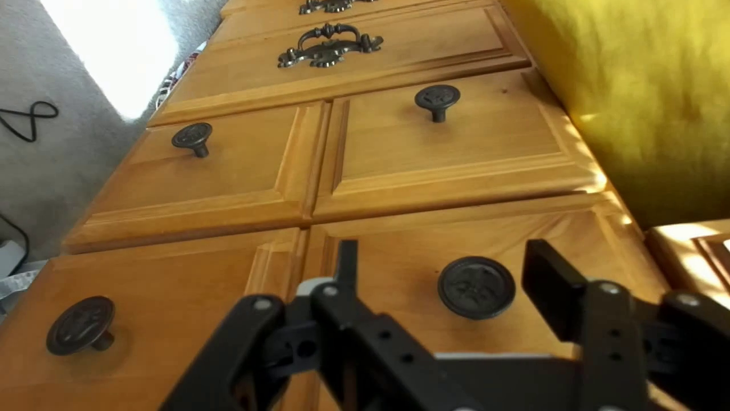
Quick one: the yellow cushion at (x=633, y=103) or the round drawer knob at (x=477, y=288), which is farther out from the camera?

the yellow cushion

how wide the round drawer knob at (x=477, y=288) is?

roughly 3.2 cm

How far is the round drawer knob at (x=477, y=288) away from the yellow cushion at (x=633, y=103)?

roughly 18.2 cm

